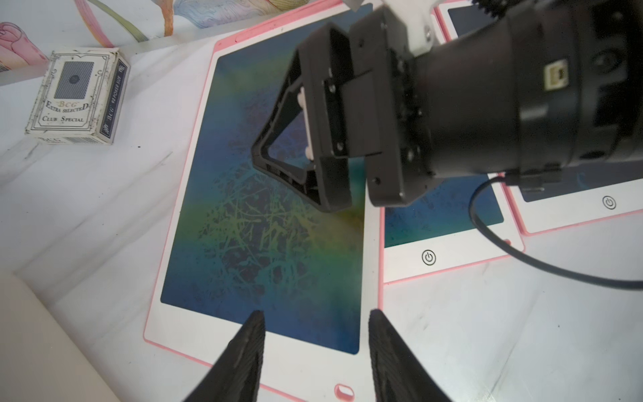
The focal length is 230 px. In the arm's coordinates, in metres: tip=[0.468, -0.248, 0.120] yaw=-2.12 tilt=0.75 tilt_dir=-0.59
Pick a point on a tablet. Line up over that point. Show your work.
Tablet: pixel (264, 209)
Going straight down, the gripper lands at: (316, 309)
Gap right in the image ≈ -0.037 m
Gap up in the image ≈ 0.058 m
Image right, in the arm's axes = (cos(yaw), sin(yaw)) = (cos(-2.12), sin(-2.12)) = (-0.522, -0.853)
Image up, in the arm's axes = (-sin(yaw), cos(yaw)) = (0.853, -0.522)
Move = gap right × image right + gap up × image up = -0.037 × (-0.522, -0.853) + 0.058 × (0.853, -0.522) = (0.069, 0.001) m
Goal = tip + move = (0.468, -0.248) + (0.069, 0.001) = (0.537, -0.247) m
Length of the move = √(0.069² + 0.001²) = 0.069 m
Lined up to begin with (within 0.02 m)? 0.069 ≥ 0.02, so no
